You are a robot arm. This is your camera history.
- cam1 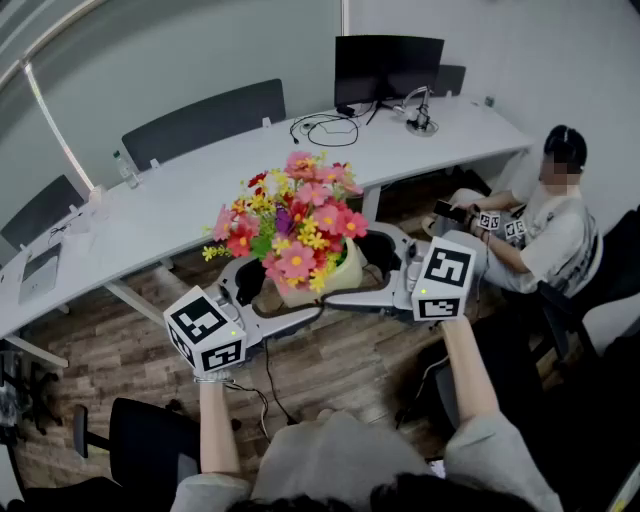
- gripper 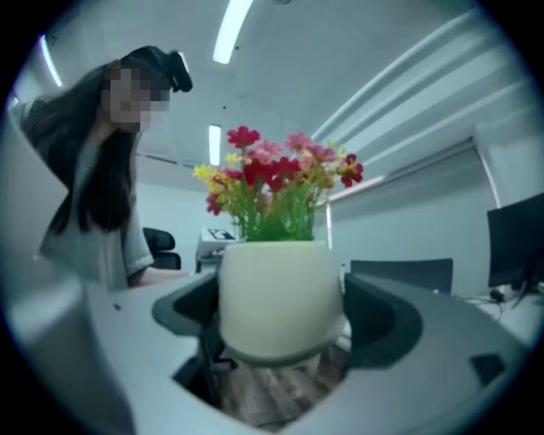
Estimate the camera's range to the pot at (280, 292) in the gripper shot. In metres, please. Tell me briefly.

Somewhere near 0.05 m.

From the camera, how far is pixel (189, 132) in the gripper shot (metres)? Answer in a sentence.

I'd estimate 2.25 m.

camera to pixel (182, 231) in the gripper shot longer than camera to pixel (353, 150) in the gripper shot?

yes

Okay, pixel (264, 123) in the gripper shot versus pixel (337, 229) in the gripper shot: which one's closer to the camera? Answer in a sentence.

It's pixel (337, 229) in the gripper shot.

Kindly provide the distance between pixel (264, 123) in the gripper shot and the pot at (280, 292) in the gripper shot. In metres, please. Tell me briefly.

Close to 2.62 m.

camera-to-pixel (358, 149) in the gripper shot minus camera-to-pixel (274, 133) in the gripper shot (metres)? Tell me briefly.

-1.24 m.

